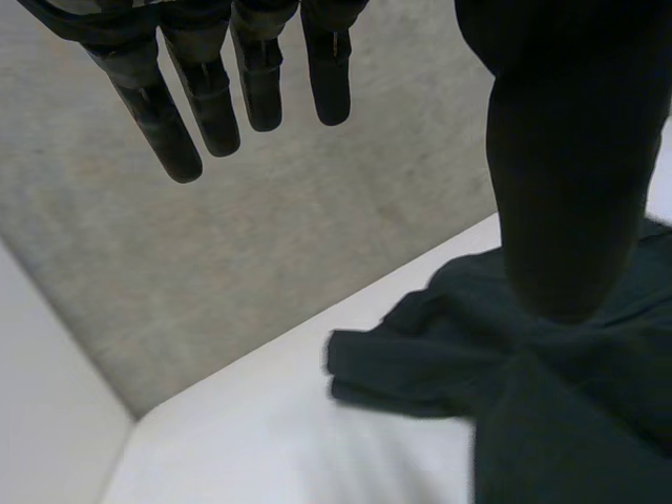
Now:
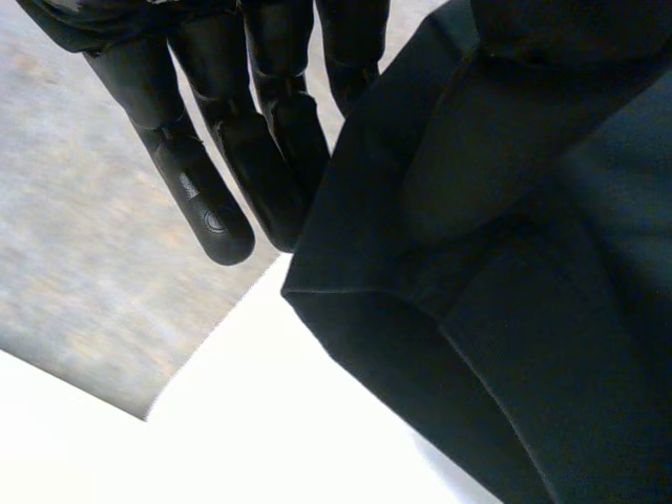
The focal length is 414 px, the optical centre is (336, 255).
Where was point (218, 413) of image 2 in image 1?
[203, 434]
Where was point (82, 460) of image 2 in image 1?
[83, 434]
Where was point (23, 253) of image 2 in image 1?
[109, 257]
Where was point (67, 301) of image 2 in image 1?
[123, 303]
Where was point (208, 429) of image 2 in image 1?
[190, 445]
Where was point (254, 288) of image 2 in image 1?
[266, 344]
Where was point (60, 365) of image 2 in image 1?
[94, 352]
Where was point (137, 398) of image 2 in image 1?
[138, 401]
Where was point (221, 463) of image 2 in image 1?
[192, 473]
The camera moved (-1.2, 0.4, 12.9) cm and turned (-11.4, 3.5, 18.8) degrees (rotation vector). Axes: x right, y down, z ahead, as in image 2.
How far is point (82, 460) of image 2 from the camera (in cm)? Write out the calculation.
In image 1: (83, 434)
Lens distortion: small
Without the rotation = (83, 434) rotated by (11.4, -3.5, -18.8) degrees = (126, 419)
Disparity in x = 126 - 82 = 44 px
Pixels from centre = 126 - 336 = -210 px
Depth = (focal length * move right - pixels from centre * move ahead) / disparity = (414 * (-1.2) - (-210) * 12.9) / 44 = (-496.8 - (-2709)) / 44 = 2212.2 / 44 = 50.3 cm
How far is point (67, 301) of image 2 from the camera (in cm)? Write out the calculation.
In image 1: (123, 303)
Lens distortion: small
Without the rotation = (123, 303) rotated by (11.4, -3.5, -18.8) degrees = (109, 293)
Disparity in x = 109 - 67 = 42 px
Pixels from centre = 109 - 336 = -227 px
Depth = (focal length * move right - pixels from centre * move ahead) / disparity = (414 * (-1.2) - (-227) * 12.9) / 42 = (-496.8 - (-2928.3)) / 42 = 2431.5 / 42 = 57.9 cm
